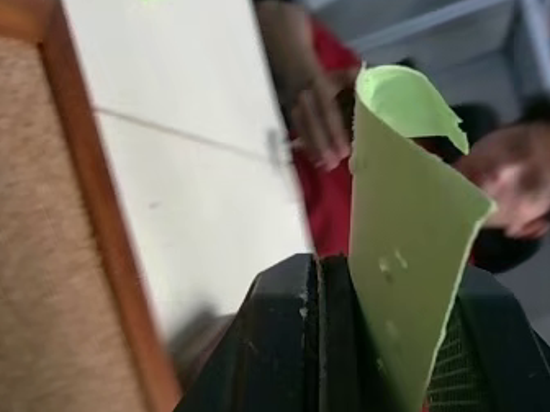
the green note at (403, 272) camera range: 6.9 cm
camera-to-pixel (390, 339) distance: 7.2 cm
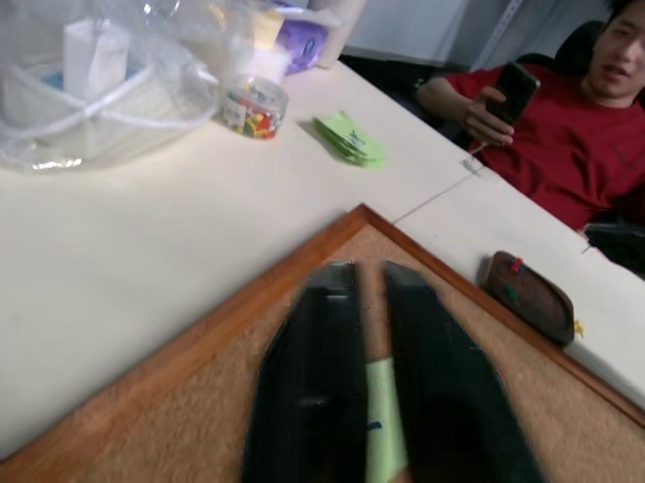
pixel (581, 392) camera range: 29.1 cm
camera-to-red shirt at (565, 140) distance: 86.4 cm
